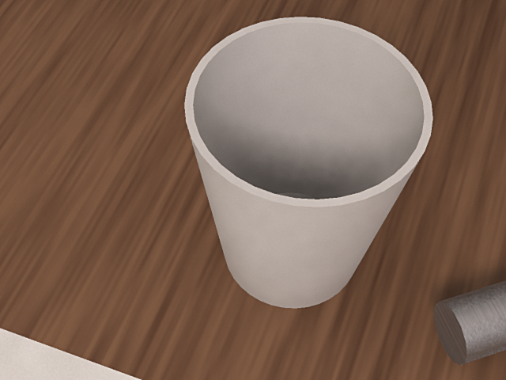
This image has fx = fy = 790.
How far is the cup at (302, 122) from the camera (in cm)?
32.5
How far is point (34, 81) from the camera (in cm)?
41.4
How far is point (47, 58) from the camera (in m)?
0.42
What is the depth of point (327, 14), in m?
0.45
